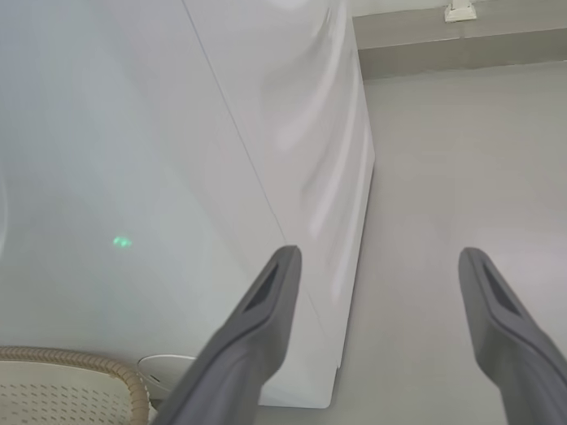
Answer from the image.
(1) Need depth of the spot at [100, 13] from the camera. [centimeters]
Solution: 15.9 centimeters, roughly.
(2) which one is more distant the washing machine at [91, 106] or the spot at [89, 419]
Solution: I'd go with the spot at [89, 419].
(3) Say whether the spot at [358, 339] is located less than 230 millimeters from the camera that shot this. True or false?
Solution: False.
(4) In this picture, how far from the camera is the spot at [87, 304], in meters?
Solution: It's about 0.318 meters away.
